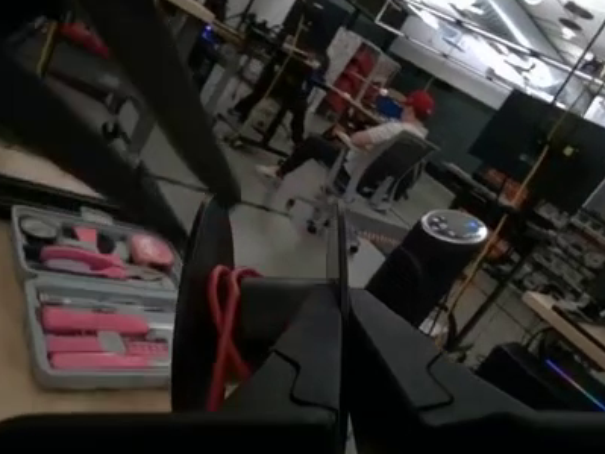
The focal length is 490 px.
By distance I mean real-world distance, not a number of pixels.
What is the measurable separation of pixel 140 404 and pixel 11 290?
16.9 centimetres

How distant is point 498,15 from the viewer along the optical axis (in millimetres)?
5177

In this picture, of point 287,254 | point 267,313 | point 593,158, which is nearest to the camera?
point 267,313

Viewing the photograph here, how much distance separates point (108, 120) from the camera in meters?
3.056

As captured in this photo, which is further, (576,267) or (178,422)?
(576,267)

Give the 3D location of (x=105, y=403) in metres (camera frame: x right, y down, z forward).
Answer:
(-0.172, 0.153, 0.424)

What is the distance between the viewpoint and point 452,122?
207.61 inches

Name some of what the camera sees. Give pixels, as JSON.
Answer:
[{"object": "small black spool", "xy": [202, 307]}]

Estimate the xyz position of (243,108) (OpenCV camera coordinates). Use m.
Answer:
(-0.524, -1.038, 4.316)

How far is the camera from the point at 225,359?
0.356ft

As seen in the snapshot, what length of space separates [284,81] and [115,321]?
3.990 metres

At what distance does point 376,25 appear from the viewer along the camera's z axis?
17.868 feet

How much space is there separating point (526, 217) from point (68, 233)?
2245 millimetres

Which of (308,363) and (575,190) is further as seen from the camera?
(575,190)

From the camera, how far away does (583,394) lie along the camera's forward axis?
1972 millimetres

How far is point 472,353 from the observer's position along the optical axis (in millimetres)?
2955

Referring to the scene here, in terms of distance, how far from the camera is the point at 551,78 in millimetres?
5072

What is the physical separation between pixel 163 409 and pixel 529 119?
2.503 meters
